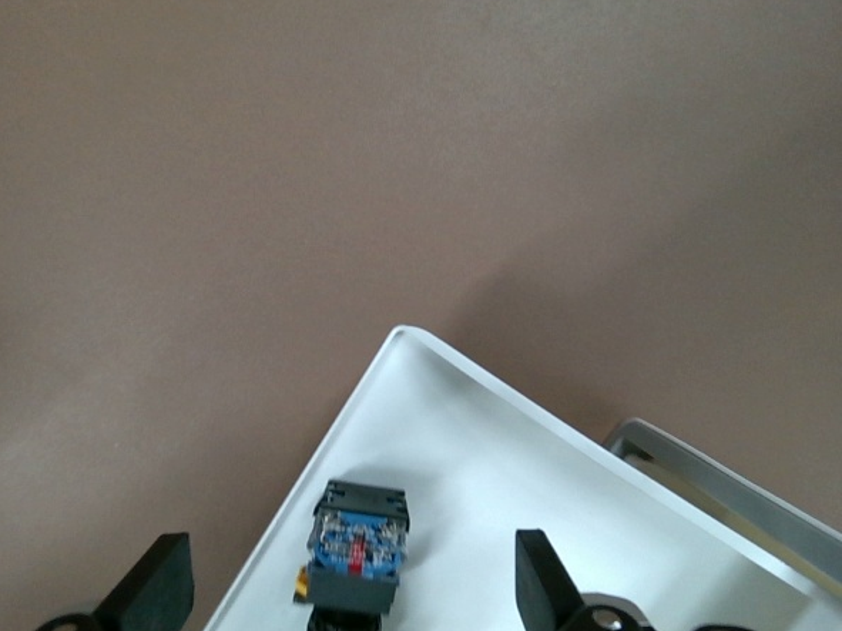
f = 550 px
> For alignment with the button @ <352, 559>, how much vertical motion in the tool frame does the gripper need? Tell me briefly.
Target offset 2.7 centimeters down.
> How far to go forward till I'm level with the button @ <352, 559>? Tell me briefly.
Approx. 3.9 centimeters.
